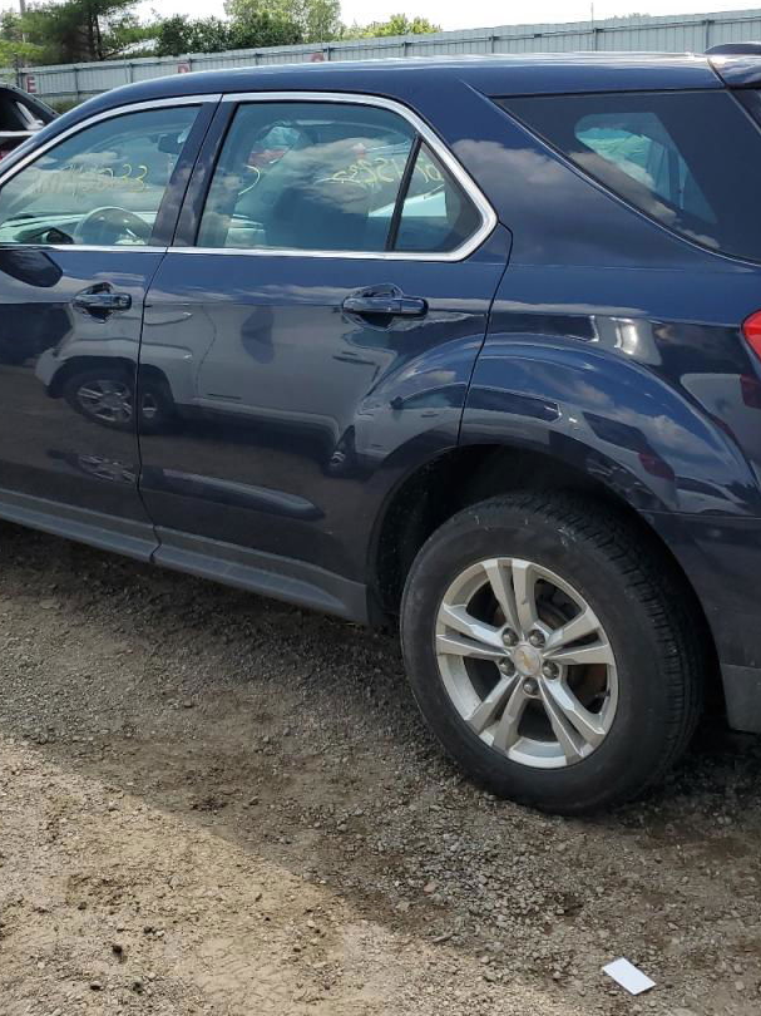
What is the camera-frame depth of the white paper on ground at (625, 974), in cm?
261.5
